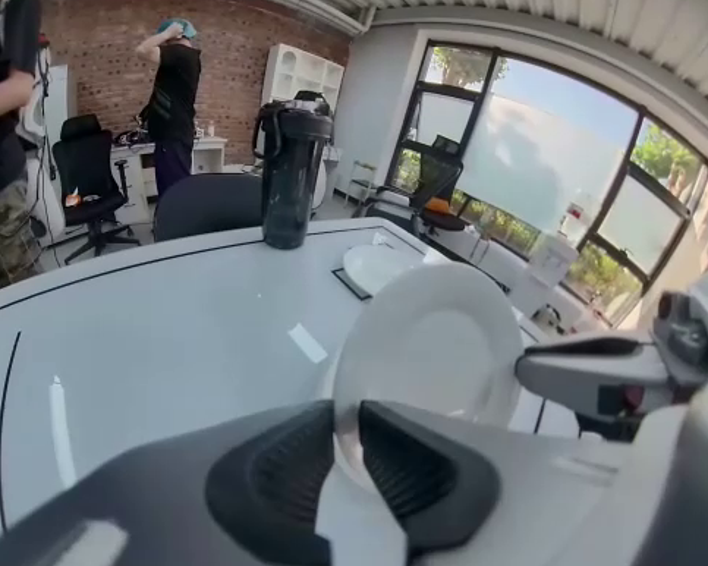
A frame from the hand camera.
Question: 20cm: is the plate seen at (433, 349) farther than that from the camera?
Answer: no

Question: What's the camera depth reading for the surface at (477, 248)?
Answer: 235.7cm

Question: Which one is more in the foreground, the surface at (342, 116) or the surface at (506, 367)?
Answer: the surface at (506, 367)

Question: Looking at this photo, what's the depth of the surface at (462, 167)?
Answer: 215.1cm

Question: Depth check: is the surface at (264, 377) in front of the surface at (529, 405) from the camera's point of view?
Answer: yes

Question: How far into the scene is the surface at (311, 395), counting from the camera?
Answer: 16.4cm

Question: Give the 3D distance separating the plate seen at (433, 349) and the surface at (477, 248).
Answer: 265.0cm

